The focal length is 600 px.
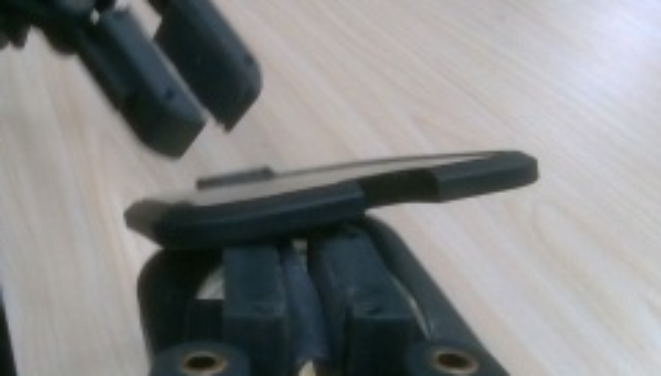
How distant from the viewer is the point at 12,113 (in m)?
0.318

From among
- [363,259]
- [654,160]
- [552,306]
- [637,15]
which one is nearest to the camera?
[363,259]

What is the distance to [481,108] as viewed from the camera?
391 mm

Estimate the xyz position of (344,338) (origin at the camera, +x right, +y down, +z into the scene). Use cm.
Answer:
(0.2, 2.0, 7.8)

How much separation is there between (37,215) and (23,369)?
0.085 metres

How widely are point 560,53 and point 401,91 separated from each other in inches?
5.67

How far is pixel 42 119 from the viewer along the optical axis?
1.044 ft

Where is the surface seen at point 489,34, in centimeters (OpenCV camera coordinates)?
(11.5, -11.3, 47.4)

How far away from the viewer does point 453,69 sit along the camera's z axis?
0.425 metres

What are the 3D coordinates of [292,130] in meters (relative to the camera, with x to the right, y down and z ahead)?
(-0.023, -0.033, 0.346)

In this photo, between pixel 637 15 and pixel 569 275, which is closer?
pixel 569 275

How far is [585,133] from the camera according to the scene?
388 mm

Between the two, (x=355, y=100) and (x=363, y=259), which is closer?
(x=363, y=259)

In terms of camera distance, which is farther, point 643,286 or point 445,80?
point 445,80

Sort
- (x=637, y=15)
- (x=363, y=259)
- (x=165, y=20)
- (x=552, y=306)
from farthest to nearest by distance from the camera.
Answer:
(x=637, y=15), (x=552, y=306), (x=165, y=20), (x=363, y=259)

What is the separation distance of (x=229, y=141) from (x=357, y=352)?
26.2 cm

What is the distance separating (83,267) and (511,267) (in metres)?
0.193

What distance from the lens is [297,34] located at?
0.433 m

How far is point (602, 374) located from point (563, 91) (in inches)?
8.88

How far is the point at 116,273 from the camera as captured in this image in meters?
0.246

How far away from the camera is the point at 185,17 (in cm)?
17.9

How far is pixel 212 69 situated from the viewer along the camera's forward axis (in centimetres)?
18.1

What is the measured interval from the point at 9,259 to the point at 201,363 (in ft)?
0.700
